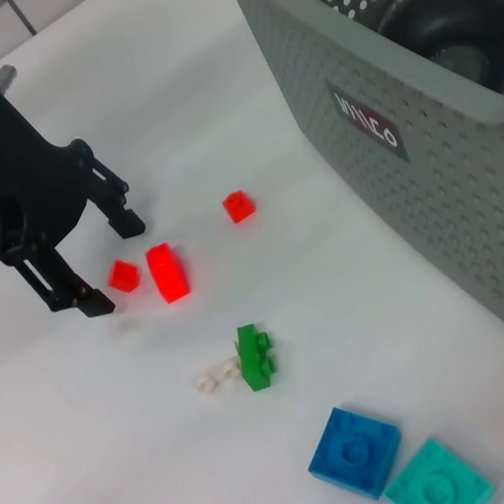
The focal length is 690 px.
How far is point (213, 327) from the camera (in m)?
0.40
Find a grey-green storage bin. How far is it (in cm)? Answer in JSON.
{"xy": [480, 174], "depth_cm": 23.5}
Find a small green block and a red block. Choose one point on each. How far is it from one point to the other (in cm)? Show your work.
Small green block: pixel (253, 344), depth ~ 35.5 cm
Red block: pixel (165, 266), depth ~ 41.7 cm
Offset across the image ~ 6.4 cm
Depth offset = 41.7 - 35.5 = 6.2 cm
Distance = sqrt(offset across the image**2 + depth offset**2) = sqrt(6.4**2 + 6.2**2) = 8.9 cm
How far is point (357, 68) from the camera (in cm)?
26.3
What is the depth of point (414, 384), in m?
0.32
